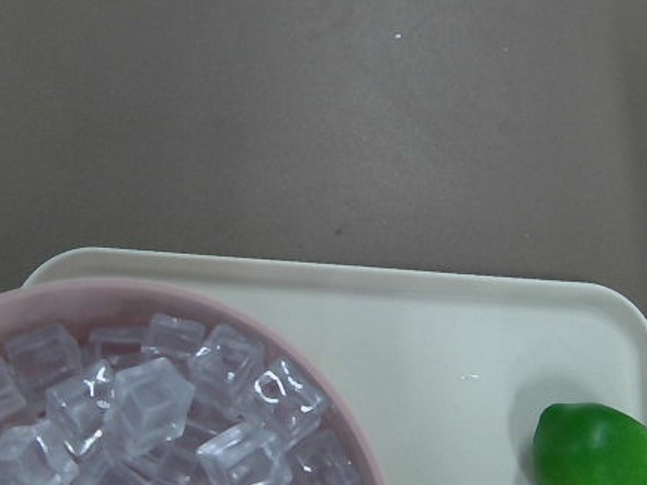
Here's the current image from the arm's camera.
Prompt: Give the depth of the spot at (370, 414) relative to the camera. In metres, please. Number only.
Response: 0.323

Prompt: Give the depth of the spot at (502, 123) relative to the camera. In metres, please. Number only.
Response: 0.379

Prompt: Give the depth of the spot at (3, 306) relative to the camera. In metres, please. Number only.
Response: 0.240

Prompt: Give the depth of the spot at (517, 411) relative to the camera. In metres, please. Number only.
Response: 0.326

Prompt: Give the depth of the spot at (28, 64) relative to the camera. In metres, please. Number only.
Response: 0.372

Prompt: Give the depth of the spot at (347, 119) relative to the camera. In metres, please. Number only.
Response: 0.374

